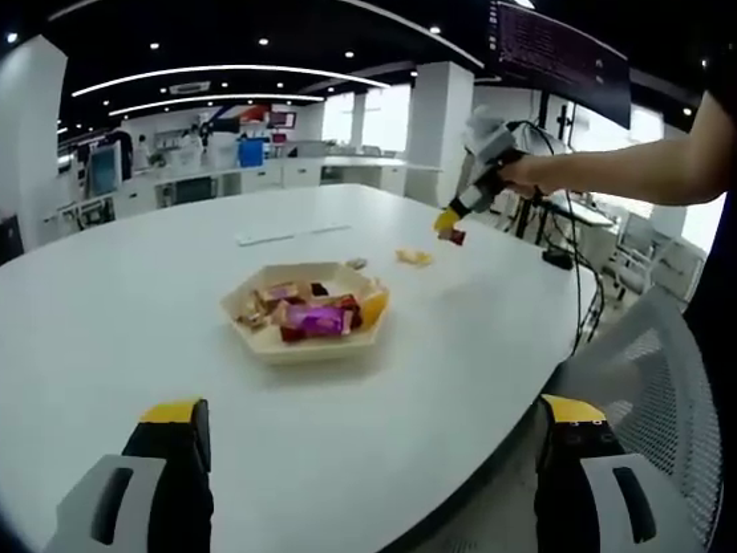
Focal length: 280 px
Prompt: Pixel (428,130) is how far from the camera? Report lengths in cm. A rough figure will do.
Response: 383

Prompt: Find the depth of pixel (315,320). Report lengths in cm. A rough figure will do.
Response: 29

Prompt: Find which of pixel (399,82) and pixel (477,460) lies farther from the camera.
Response: pixel (399,82)

Prompt: Along the viewing direction, how far away is pixel (300,242)? Report lengths in cm. A rough figure will do.
Response: 58

Prompt: At what distance from the camera does pixel (320,98) appear? Report lengths in cm. A rough figure will do.
Response: 542

